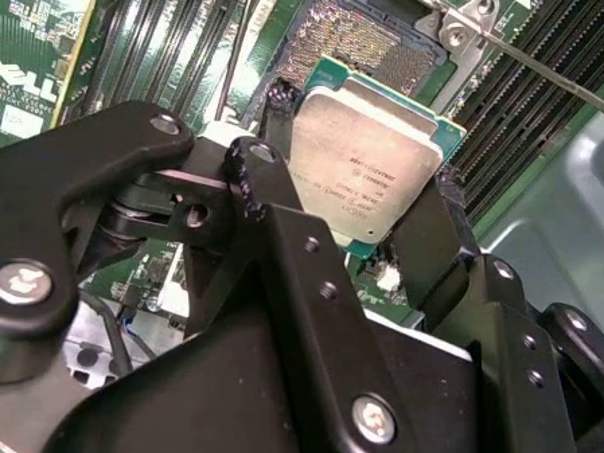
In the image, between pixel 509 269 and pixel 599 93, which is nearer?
pixel 509 269

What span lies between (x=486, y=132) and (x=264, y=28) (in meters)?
0.089

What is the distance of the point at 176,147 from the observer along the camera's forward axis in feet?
0.334

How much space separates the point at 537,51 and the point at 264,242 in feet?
0.458

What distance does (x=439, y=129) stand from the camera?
142mm

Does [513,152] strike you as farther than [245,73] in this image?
Yes

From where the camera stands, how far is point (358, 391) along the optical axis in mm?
66

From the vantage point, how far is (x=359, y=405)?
0.211 ft

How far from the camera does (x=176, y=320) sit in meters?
0.264

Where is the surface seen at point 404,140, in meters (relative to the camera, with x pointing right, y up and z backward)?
(0.027, 0.023, -0.140)

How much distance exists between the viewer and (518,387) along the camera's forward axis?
8.3 centimetres

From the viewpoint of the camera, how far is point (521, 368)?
88 mm

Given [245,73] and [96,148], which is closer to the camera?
[96,148]

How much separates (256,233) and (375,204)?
2.72 inches

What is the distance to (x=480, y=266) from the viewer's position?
0.398 ft

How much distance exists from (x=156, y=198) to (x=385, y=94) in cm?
6.6

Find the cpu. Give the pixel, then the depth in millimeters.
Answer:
(362, 170), 146 millimeters

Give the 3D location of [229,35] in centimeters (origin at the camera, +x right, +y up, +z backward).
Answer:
(-2.4, 6.3, -17.3)
